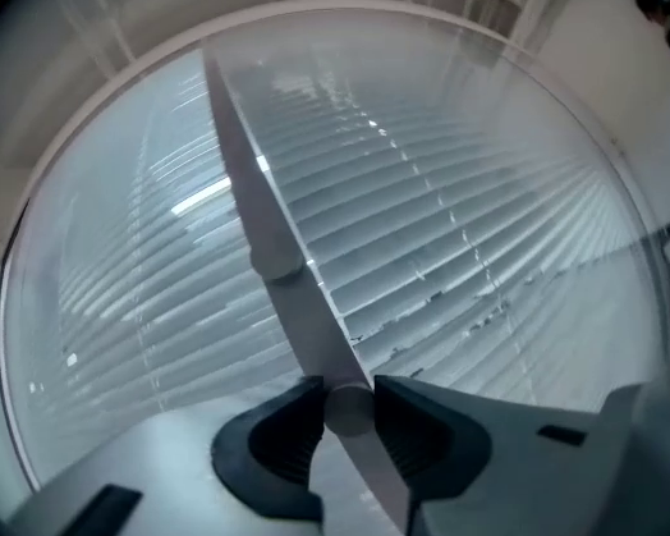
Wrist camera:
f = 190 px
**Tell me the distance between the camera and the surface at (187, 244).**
Close to 16.6 cm.

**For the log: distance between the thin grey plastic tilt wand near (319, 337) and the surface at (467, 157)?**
Around 26.9 cm.

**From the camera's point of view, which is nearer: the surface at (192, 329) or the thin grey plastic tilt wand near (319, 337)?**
The thin grey plastic tilt wand near (319, 337) is closest.

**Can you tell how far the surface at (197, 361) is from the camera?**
About 13.4 cm.

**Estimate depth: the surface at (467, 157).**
19.7 cm, roughly.

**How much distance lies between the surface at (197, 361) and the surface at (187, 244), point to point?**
Approximately 10.9 cm.

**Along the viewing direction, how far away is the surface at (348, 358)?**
The camera is 10.5 cm from the surface at (348, 358).

